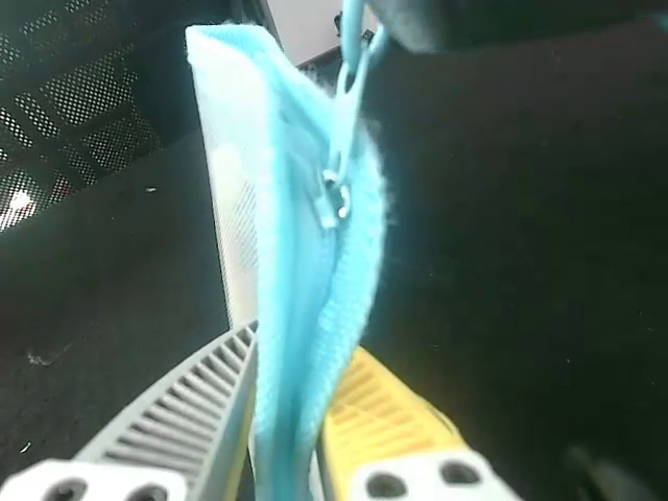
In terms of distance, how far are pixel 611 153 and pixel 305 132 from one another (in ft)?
1.003

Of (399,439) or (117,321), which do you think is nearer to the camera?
(399,439)

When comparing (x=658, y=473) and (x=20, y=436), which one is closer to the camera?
(x=658, y=473)

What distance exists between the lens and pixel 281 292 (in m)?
0.102

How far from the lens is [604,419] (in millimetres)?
233

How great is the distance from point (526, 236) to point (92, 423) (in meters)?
0.314

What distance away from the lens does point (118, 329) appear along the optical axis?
36.6 cm

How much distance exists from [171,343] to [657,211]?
332 mm

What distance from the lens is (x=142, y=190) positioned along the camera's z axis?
0.472 m

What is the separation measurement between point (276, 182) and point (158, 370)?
0.271 meters

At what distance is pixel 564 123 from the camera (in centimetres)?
36.1

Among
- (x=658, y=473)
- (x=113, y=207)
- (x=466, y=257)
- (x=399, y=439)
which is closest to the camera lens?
(x=399, y=439)

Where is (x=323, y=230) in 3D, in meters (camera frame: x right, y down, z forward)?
(0.000, -0.003, 0.106)

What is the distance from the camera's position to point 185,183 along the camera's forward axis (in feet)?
1.500

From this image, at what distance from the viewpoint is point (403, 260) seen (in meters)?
0.326

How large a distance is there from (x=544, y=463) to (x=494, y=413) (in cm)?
3.1

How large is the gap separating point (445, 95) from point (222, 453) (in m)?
0.399

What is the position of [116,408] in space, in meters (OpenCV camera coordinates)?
(-0.139, 0.111, 0.322)

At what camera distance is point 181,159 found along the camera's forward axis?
487 millimetres

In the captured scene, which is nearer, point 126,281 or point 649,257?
point 649,257

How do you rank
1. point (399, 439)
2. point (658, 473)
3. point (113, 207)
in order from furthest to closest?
point (113, 207)
point (658, 473)
point (399, 439)

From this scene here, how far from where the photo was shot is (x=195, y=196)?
439 millimetres

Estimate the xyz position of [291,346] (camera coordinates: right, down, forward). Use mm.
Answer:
(-7, 22, 103)
